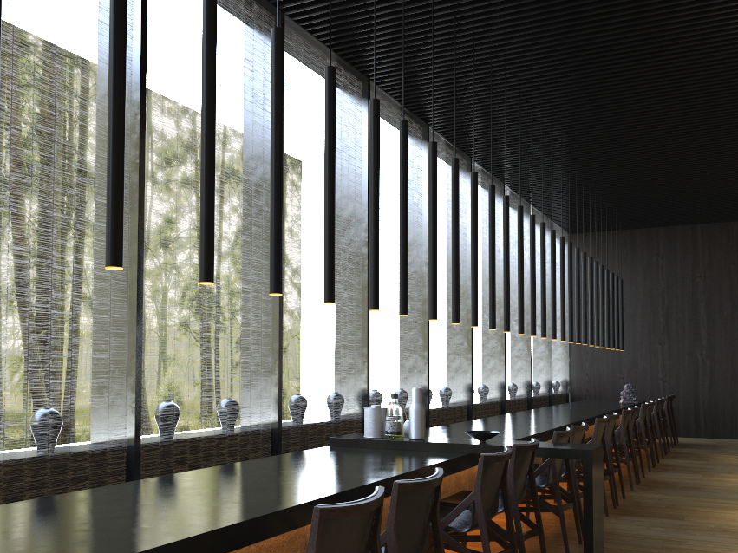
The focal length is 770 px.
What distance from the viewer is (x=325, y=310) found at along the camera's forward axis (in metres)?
6.49

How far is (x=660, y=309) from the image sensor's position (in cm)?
1447

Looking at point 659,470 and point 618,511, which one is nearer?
point 618,511

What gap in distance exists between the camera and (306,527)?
362 centimetres

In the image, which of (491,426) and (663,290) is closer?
(491,426)

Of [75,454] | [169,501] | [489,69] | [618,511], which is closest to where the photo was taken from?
[169,501]

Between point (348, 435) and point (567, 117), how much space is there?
4.71 meters

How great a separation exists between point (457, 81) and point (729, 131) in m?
3.59

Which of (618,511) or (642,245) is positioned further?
(642,245)

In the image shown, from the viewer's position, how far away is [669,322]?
47.1 ft

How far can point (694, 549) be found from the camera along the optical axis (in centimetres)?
519

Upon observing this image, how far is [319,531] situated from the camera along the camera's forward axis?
7.29 ft

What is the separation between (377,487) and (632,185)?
388 inches

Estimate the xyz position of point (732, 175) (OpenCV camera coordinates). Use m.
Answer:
(5.04, -1.39, 10.86)

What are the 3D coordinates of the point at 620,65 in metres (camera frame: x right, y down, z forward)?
(2.23, -1.86, 7.00)

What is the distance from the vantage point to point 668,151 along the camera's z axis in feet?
31.8

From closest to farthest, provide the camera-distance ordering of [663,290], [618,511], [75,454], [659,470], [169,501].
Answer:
1. [169,501]
2. [75,454]
3. [618,511]
4. [659,470]
5. [663,290]

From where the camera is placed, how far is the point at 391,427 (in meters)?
5.12

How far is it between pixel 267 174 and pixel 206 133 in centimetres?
264

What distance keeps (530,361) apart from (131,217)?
9.02m

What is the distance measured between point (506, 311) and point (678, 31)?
2668 mm

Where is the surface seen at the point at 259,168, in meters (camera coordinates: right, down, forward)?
(-0.84, -0.82, 5.94)

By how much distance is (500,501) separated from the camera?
4.48 metres
